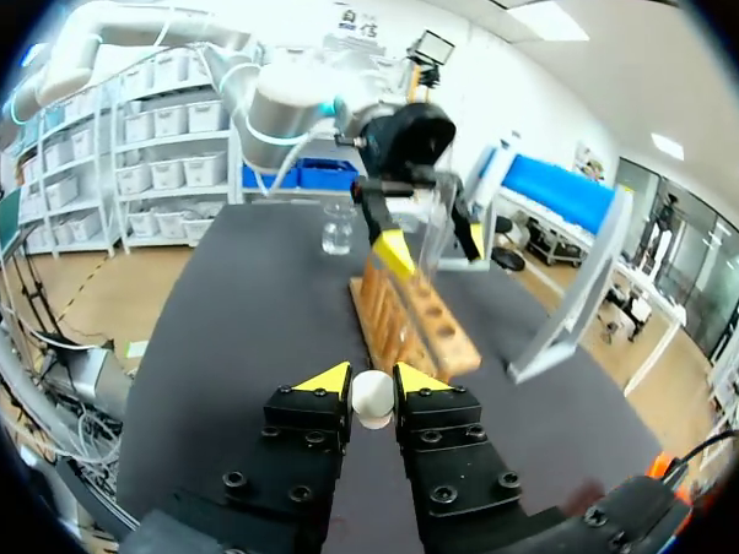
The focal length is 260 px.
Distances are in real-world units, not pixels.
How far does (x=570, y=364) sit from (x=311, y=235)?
581 millimetres

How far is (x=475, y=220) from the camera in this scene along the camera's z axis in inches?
10.44

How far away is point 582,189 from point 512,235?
2.717 m

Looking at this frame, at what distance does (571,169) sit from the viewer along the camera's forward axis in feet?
9.722

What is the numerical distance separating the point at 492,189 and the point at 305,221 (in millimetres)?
456

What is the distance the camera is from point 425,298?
0.277 m

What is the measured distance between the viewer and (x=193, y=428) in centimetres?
17.6

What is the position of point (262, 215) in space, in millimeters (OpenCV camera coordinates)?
(-288, -165, 639)

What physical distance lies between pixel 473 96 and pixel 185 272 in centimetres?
297.8

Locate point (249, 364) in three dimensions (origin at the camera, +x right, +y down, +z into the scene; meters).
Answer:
(-0.137, 0.100, 0.262)

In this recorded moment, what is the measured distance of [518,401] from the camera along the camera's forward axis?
0.854 feet

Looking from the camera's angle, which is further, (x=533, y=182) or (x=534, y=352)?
(x=533, y=182)

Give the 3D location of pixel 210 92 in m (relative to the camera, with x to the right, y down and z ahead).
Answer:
(-1.360, -1.547, 1.457)

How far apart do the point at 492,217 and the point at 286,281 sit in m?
0.419

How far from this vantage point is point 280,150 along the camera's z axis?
12.57 inches

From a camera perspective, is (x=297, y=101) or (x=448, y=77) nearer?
(x=297, y=101)

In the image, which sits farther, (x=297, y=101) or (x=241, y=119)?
(x=241, y=119)

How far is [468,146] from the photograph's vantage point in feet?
8.011

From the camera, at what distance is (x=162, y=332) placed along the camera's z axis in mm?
259

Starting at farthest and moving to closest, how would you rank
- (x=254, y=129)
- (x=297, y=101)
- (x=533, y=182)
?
(x=533, y=182), (x=254, y=129), (x=297, y=101)

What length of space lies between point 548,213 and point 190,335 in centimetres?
220.5

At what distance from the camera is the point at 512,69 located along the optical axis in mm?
1965

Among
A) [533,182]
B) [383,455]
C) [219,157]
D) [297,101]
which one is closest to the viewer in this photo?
[383,455]
